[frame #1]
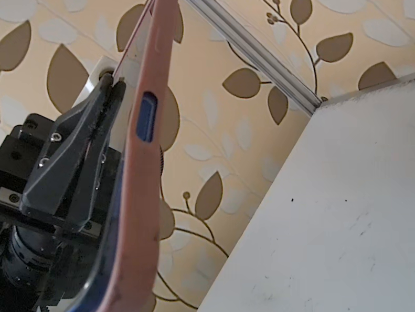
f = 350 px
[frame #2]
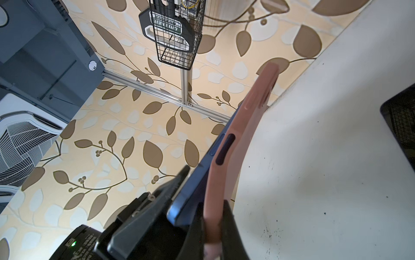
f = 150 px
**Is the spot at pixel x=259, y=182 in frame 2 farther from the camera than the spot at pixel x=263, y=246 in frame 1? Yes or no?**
no

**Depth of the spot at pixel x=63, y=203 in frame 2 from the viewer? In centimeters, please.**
64.8 cm

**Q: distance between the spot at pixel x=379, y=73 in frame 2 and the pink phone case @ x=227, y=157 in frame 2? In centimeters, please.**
30.8 cm

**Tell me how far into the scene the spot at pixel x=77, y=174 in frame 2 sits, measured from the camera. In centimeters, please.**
69.5 cm

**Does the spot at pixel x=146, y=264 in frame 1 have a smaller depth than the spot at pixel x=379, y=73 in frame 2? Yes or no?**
yes

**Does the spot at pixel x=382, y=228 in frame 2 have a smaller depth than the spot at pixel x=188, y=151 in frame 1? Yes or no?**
yes

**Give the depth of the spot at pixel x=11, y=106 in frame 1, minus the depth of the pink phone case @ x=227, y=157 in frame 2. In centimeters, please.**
61.1 cm

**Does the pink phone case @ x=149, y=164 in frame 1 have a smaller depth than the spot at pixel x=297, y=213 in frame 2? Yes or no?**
yes

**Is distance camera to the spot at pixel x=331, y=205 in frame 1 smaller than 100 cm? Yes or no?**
yes

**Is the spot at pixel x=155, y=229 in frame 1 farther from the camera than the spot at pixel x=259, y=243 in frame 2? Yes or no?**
no

